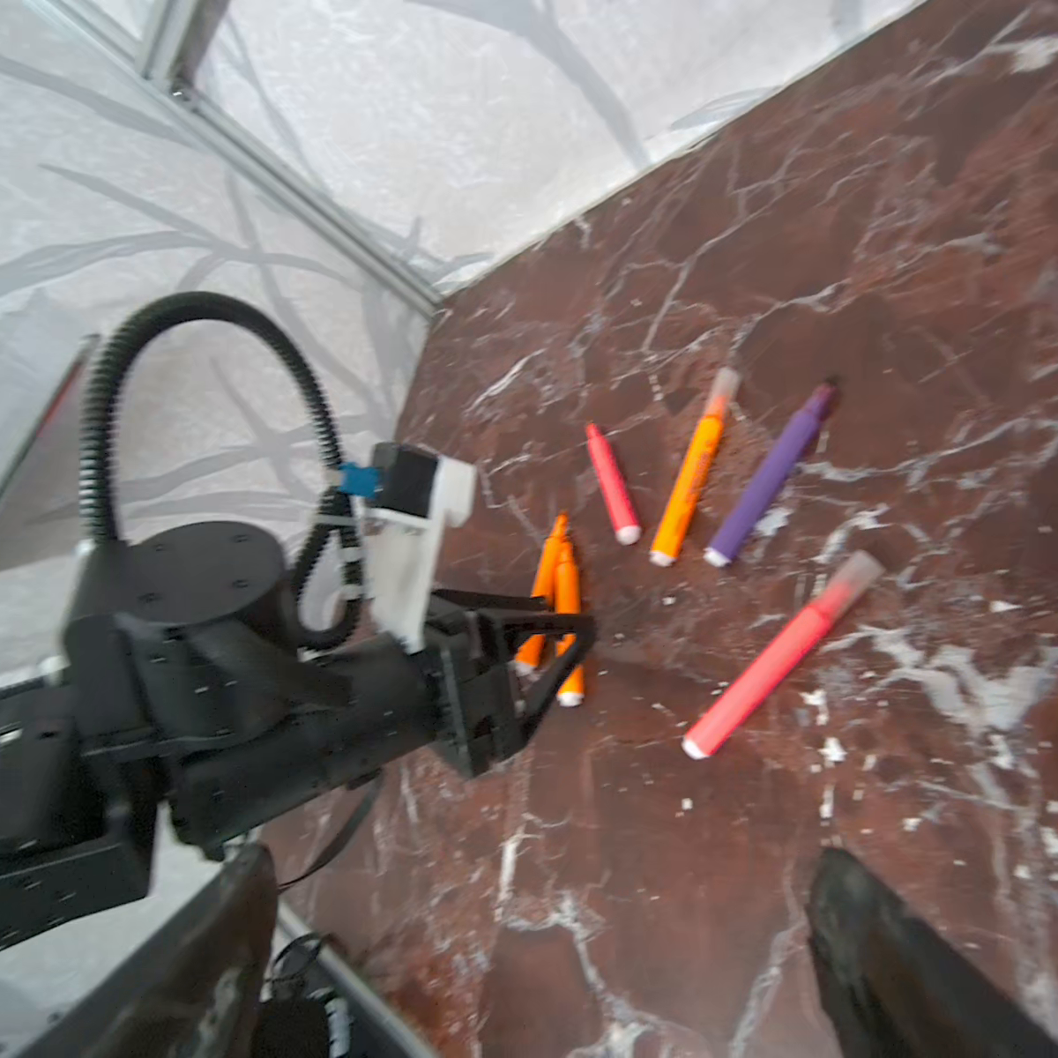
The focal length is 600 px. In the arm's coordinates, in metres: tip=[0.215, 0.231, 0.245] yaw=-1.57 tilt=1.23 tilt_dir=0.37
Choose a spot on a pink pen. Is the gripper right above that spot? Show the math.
Pink pen: at (854, 575)
Where the gripper would land: (963, 927)
Offset right in the image ≈ 0.007 m (measured in the arm's xy plane; from this camera angle, the point appears left of the landing spot)
Offset up in the image ≈ 0.139 m
Image right, in the arm's axes = (cos(yaw), sin(yaw)) = (cos(-1.57), sin(-1.57)) = (0.001, -1.000)
Image up, in the arm's axes = (-sin(yaw), cos(yaw)) = (1.000, 0.001)
Move = offset right × image right + offset up × image up = 0.007 × (0.001, -1.000) + 0.139 × (1.000, 0.001) = (0.139, -0.007) m
Goal = tip + move = (0.215, 0.231) + (0.139, -0.007) = (0.354, 0.224) m
Length of the move = √(0.139² + (-0.007)²) = 0.139 m
Lined up (within 0.02 m)? 0.139 ≥ 0.02, so no
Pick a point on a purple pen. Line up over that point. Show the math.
Purple pen: at (778, 465)
Where the gripper would land: (963, 927)
Offset right in the image ≈ -0.012 m
Offset up in the image ≈ 0.217 m
Image right, in the arm's axes = (cos(yaw), sin(yaw)) = (cos(-1.57), sin(-1.57)) = (0.001, -1.000)
Image up, in the arm's axes = (-sin(yaw), cos(yaw)) = (1.000, 0.001)
Move = offset right × image right + offset up × image up = -0.012 × (0.001, -1.000) + 0.217 × (1.000, 0.001) = (0.217, 0.012) m
Goal = tip + move = (0.215, 0.231) + (0.217, 0.012) = (0.432, 0.243) m
Length of the move = √(0.217² + 0.012²) = 0.217 m
Lined up before moving (within 0.02 m)? 0.217 ≥ 0.02, so no
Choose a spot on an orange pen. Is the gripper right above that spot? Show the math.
Orange pen: at (702, 450)
Where the gripper would land: (963, 927)
Offset right in the image ≈ -0.056 m
Offset up in the image ≈ 0.254 m
Image right, in the arm's axes = (cos(yaw), sin(yaw)) = (cos(-1.57), sin(-1.57)) = (0.001, -1.000)
Image up, in the arm's axes = (-sin(yaw), cos(yaw)) = (1.000, 0.001)
Move = offset right × image right + offset up × image up = -0.056 × (0.001, -1.000) + 0.254 × (1.000, 0.001) = (0.254, 0.056) m
Goal = tip + move = (0.215, 0.231) + (0.254, 0.056) = (0.469, 0.287) m
Length of the move = √(0.254² + 0.056²) = 0.260 m
Lined up (within 0.02 m)? 0.260 ≥ 0.02, so no
